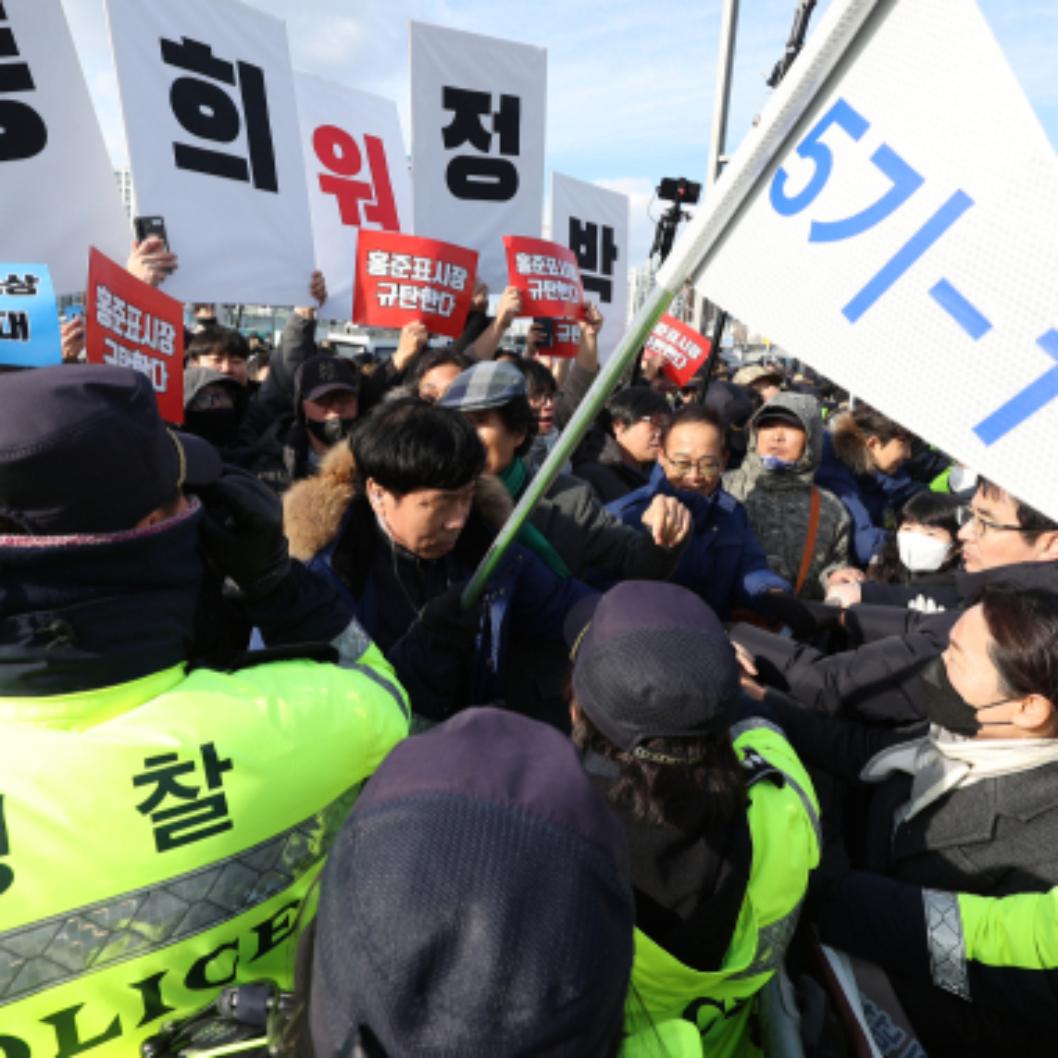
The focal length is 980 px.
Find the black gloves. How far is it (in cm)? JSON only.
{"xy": [245, 531], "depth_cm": 99.7}
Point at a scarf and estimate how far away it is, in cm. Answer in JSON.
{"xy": [962, 762], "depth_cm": 115.0}
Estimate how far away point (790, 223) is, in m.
0.78
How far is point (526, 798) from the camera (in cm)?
57.6
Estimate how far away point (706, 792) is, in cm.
85.2
